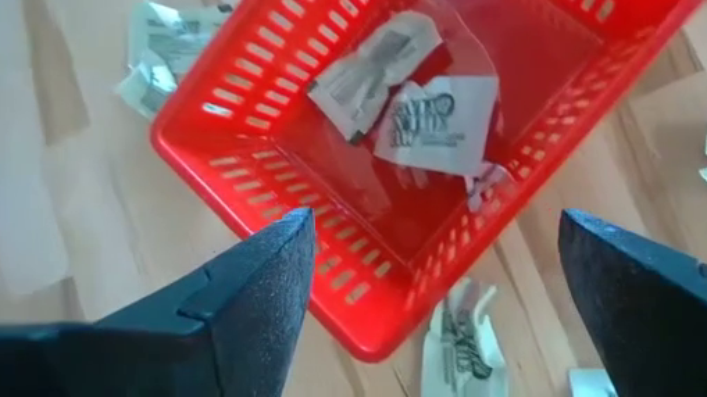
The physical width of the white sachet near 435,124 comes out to 0.043 metres.
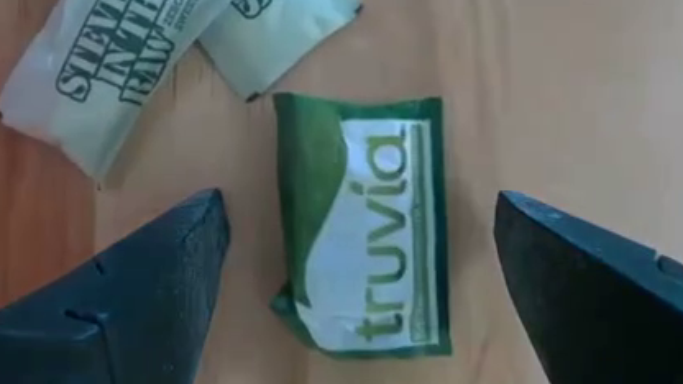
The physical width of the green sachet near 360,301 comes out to 0.033 metres.
